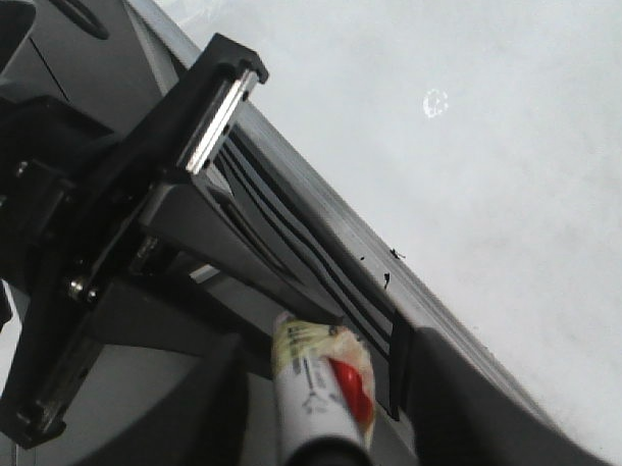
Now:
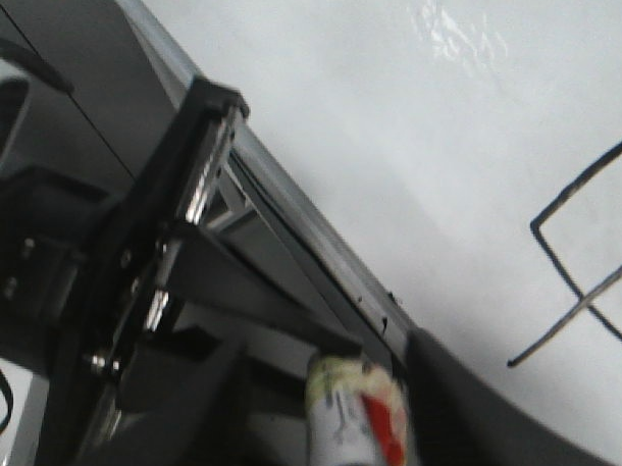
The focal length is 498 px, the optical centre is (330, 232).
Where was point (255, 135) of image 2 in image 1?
[266, 119]
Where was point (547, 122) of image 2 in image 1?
[545, 66]
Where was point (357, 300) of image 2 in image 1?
[359, 258]
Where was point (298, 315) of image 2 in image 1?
moved
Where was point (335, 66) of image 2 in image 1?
[348, 44]
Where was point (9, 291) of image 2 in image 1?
moved
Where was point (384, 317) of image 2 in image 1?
[387, 273]
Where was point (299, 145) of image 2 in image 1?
[309, 121]
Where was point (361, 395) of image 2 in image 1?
moved
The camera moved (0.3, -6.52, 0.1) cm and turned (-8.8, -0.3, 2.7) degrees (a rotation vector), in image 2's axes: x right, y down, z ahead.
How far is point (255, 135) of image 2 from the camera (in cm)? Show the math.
Match in image 1: (266, 119)
Lens distortion: small
Without the rotation = (266, 119) rotated by (8.8, 0.3, -2.7) degrees = (258, 38)
Shift in y = 38 - 135 = -97 px
Pixels from centre = 38 - 232 = -194 px
Depth = (focal length * move down - pixels from centre * move ahead) / shift = (498 * (-6.52) - (-194) * 0.1) / (-97) = (-3246.96 - (-19.4)) / (-97) = -3227.56 / (-97) = 33.3 cm
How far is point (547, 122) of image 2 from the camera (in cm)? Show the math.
Match in image 1: (545, 66)
Lens distortion: small
Without the rotation = (545, 66) rotated by (8.8, 0.3, -2.7) degrees = (553, -36)
Shift in y = -36 - 122 = -158 px
Pixels from centre = -36 - 232 = -268 px
Depth = (focal length * move down - pixels from centre * move ahead) / shift = (498 * (-6.52) - (-268) * 0.1) / (-158) = (-3246.96 - (-26.8)) / (-158) = -3220.16 / (-158) = 20.4 cm
